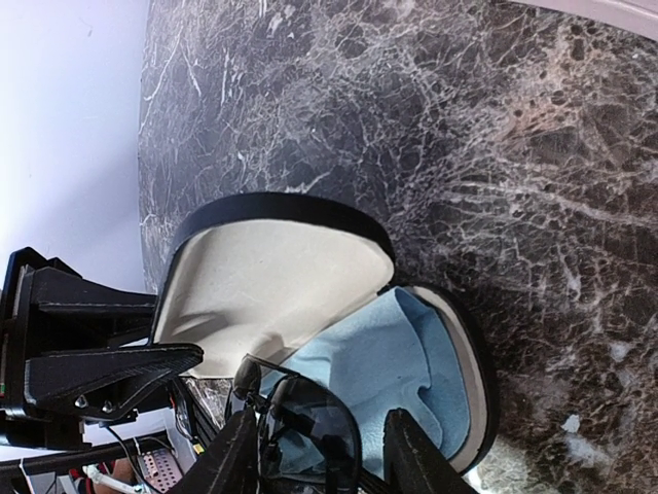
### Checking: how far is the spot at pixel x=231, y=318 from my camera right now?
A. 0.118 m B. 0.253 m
A

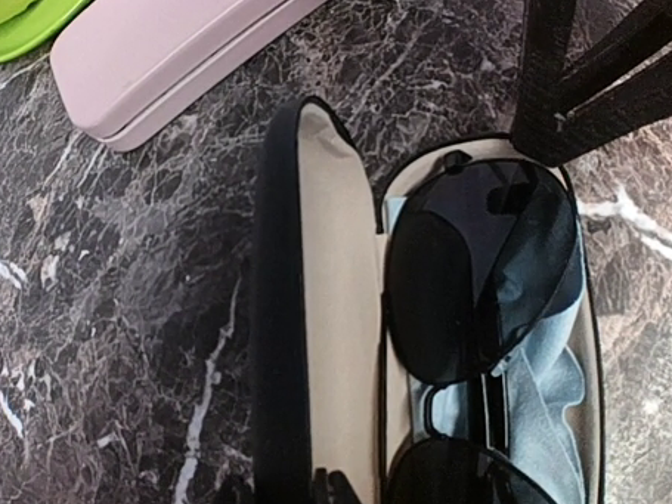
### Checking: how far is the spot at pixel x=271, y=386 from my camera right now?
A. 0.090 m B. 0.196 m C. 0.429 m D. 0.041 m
A

